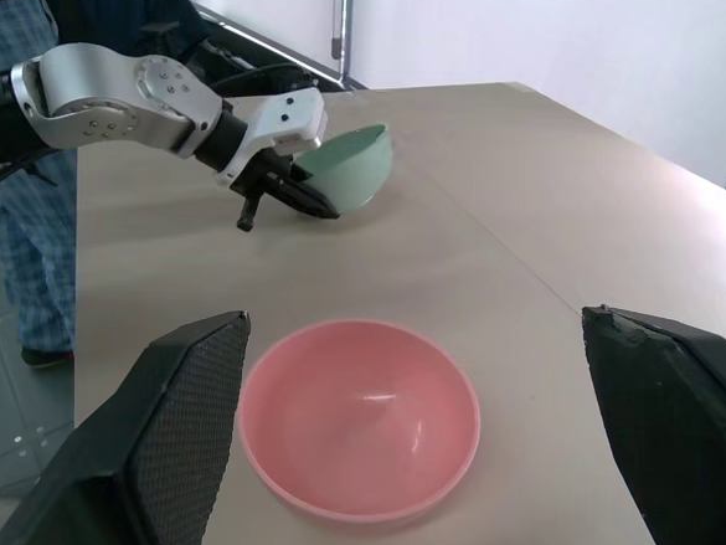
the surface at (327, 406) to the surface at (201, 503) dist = 0.25 m
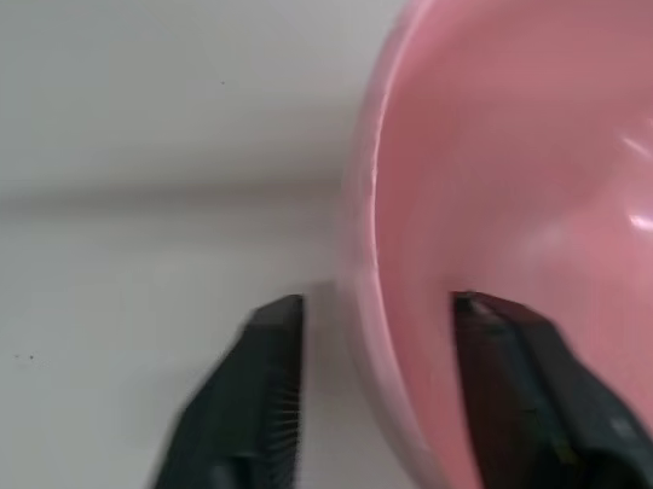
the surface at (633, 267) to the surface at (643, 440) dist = 0.08 m
